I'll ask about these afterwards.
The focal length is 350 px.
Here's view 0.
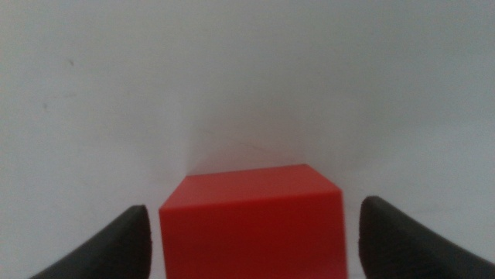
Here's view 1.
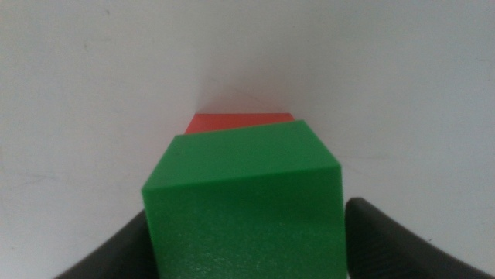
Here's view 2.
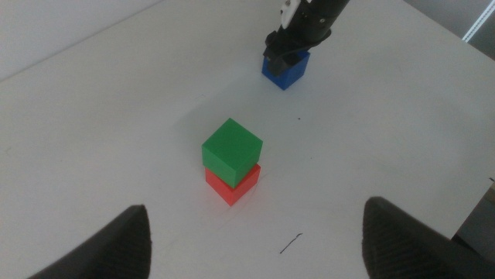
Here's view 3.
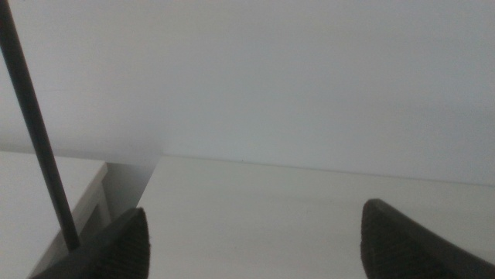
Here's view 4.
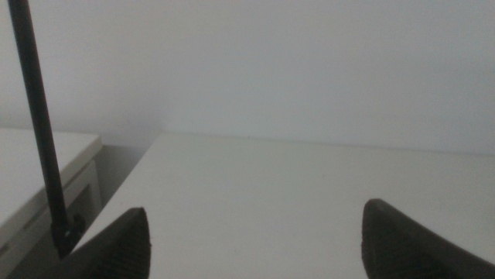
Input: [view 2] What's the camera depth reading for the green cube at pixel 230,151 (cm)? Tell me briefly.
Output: About 37.7 centimeters.
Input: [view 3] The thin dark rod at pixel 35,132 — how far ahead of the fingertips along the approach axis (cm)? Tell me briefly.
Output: About 27.0 centimeters.
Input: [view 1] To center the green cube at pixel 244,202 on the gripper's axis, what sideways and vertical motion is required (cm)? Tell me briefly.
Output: Shift it 0.6 centimeters left and 2.1 centimeters up.
